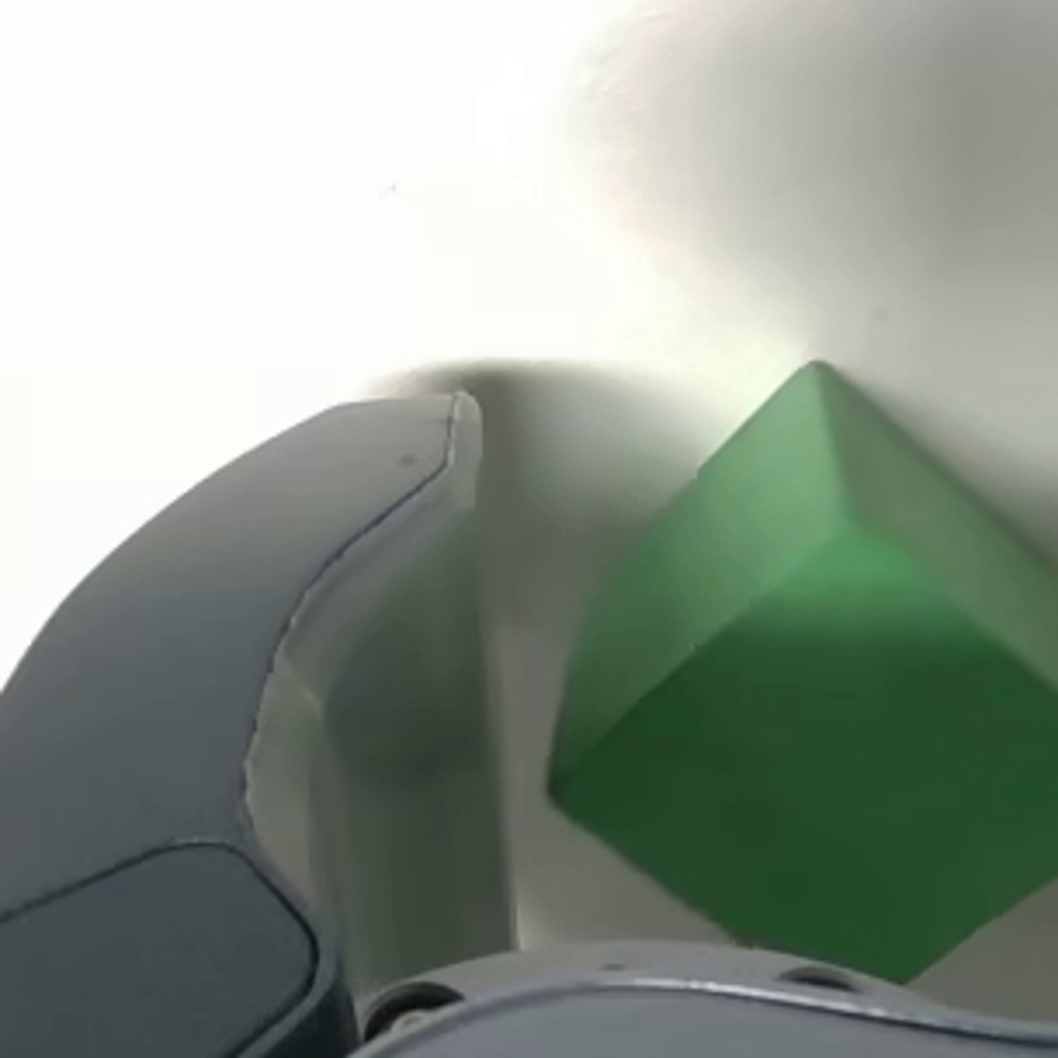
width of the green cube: 2.0 inches
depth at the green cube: 4.4 inches
